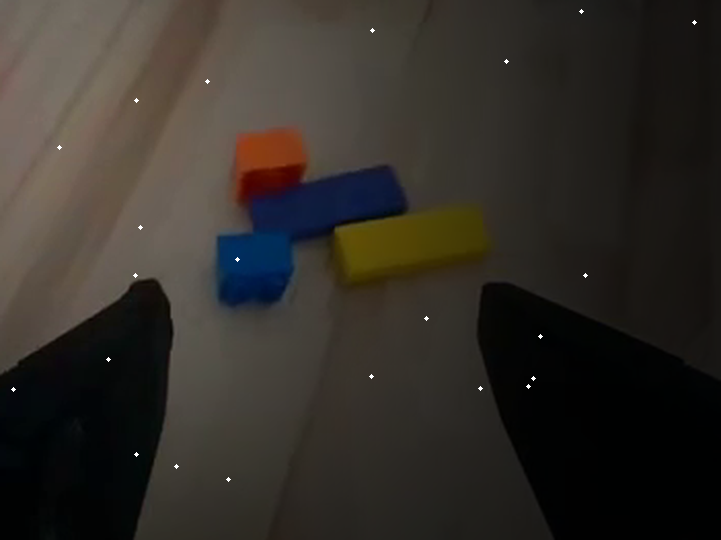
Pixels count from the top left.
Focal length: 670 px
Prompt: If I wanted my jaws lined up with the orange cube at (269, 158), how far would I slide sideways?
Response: left by 1.3 centimetres

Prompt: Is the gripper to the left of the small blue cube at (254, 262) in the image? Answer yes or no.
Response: no

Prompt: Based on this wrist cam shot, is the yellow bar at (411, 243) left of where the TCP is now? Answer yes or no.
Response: no

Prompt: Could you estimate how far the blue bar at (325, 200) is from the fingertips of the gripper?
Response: 21.5 centimetres

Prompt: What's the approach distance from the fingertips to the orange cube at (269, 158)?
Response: 20.2 centimetres

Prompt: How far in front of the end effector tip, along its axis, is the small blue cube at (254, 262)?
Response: 16.3 centimetres

